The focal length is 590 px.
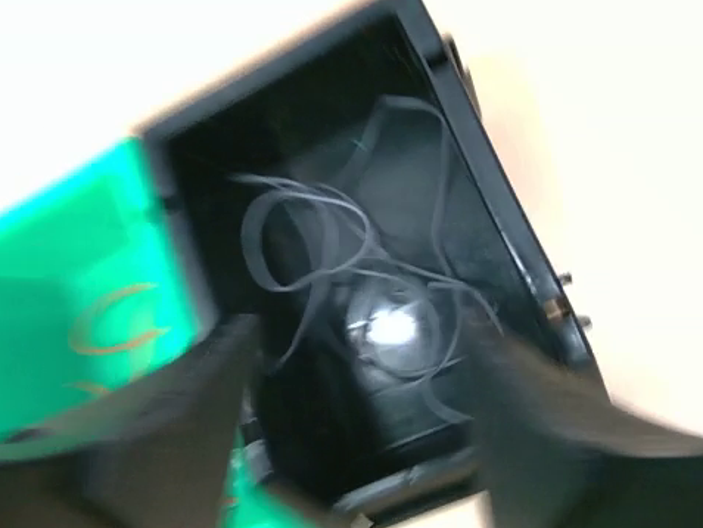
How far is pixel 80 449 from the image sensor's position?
67mm

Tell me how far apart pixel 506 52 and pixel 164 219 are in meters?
0.168

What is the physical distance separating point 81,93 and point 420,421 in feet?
0.848

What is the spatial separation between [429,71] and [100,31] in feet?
0.751

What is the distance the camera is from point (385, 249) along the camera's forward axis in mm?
270

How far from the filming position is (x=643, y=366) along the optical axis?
0.774 ft

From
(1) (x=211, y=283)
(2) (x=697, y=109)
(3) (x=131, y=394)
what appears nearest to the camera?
(3) (x=131, y=394)

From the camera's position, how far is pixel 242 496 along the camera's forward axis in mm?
212

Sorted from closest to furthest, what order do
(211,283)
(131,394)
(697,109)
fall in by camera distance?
(131,394), (211,283), (697,109)

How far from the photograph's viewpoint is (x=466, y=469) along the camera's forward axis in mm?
214

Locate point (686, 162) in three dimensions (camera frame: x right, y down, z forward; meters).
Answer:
(0.141, -0.042, 0.236)

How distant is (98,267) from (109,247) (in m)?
0.023

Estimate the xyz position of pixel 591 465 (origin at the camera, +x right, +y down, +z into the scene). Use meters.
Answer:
(0.024, 0.020, 0.057)

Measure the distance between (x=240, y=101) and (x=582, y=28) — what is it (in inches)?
6.14

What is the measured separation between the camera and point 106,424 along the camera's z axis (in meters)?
0.080

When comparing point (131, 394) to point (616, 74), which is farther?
point (616, 74)

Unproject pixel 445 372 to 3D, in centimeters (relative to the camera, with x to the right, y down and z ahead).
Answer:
(4.2, 4.8, 25.8)

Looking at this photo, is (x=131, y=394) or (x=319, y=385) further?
(x=319, y=385)

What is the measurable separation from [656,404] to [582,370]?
0.084m

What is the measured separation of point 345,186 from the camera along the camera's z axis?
0.277 meters

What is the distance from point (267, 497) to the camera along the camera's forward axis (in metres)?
0.206

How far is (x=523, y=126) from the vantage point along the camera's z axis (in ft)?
0.847
